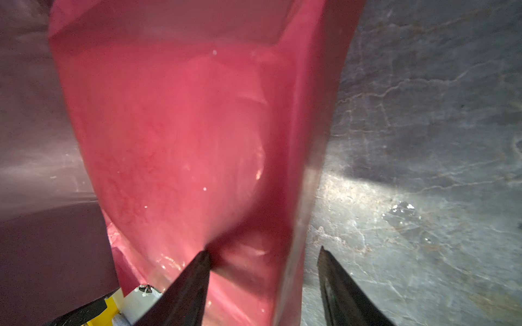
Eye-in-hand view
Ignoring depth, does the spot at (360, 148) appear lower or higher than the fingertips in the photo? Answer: In the photo, the spot at (360, 148) appears higher than the fingertips.
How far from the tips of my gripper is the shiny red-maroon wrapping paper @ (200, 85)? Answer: 8.3 cm from the fingertips.
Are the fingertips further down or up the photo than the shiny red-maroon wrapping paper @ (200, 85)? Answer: The fingertips are further down in the photo.
